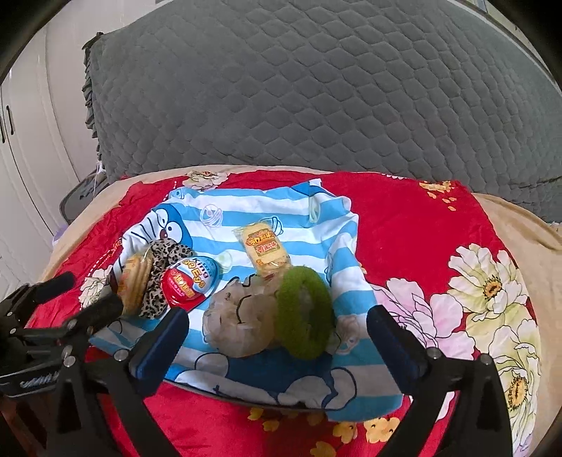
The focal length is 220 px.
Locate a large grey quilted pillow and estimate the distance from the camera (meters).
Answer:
(316, 88), 0.361 meters

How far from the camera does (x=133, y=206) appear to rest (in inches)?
15.47

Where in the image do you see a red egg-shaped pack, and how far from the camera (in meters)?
[187, 285], 0.205 meters

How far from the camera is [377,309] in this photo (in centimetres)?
9.9

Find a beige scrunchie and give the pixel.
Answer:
(239, 323)

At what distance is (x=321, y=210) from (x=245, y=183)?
0.206 metres

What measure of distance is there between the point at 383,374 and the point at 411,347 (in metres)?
0.064

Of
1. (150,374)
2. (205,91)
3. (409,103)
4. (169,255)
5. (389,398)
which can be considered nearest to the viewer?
(150,374)

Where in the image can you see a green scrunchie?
(303, 316)

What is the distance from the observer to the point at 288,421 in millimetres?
142

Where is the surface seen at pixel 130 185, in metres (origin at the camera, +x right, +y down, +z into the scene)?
(-0.418, -0.168, 0.485)

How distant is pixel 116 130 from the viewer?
1.525ft

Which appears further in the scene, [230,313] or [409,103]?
[409,103]

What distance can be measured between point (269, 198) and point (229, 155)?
284 millimetres

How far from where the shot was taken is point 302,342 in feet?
0.520

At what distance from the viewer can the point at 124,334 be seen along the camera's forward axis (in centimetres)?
19.9

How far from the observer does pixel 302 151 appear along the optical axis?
45.5 centimetres

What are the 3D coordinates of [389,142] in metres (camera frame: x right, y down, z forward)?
(0.244, -0.231, 0.396)

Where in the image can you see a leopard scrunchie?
[159,272]

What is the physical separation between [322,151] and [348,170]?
74 millimetres

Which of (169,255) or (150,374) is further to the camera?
(169,255)

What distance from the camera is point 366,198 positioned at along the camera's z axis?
1.076 feet

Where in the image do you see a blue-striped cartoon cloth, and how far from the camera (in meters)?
(245,210), 0.288 meters
